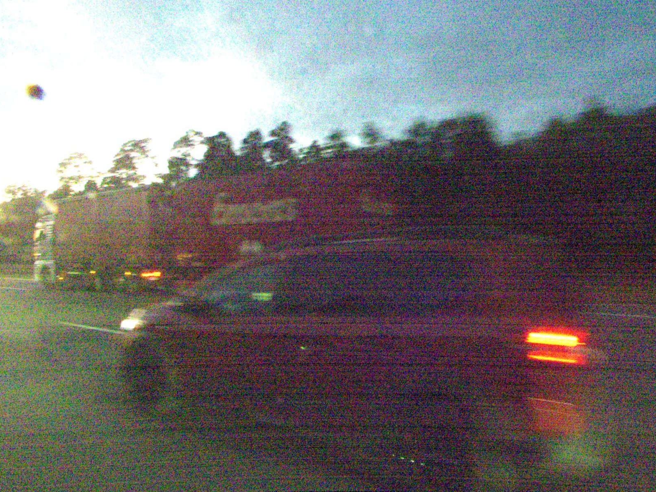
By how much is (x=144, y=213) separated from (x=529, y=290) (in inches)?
612

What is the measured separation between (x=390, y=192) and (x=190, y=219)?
8.47 metres

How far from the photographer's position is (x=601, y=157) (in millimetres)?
30445

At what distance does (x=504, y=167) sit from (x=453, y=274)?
34.8 meters

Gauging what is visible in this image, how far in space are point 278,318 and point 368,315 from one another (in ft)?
2.21

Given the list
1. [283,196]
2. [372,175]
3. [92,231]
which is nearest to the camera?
[372,175]

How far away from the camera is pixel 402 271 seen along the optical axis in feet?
8.74

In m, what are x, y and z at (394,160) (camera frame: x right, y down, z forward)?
(1.72, -2.09, 10.30)

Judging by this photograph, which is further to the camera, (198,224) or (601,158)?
(601,158)

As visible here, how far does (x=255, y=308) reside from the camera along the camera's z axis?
139 inches

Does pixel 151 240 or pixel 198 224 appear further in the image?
pixel 151 240

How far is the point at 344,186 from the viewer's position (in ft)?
34.4

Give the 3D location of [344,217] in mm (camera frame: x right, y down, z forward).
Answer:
(437, -700, 10466)

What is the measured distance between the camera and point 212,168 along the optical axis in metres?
56.9

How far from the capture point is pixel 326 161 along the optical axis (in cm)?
1081

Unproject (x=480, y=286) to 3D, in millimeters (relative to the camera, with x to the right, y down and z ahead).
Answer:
(916, 233, 2379)

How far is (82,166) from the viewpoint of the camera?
73.9 m

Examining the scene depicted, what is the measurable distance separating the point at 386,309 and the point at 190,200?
1399 cm

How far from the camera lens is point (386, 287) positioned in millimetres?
2672

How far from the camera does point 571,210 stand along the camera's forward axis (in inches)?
1267

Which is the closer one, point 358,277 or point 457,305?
point 457,305

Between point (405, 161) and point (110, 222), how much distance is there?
12.4m

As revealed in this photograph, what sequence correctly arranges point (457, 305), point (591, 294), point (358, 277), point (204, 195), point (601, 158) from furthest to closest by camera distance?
point (601, 158) > point (204, 195) > point (358, 277) > point (457, 305) > point (591, 294)
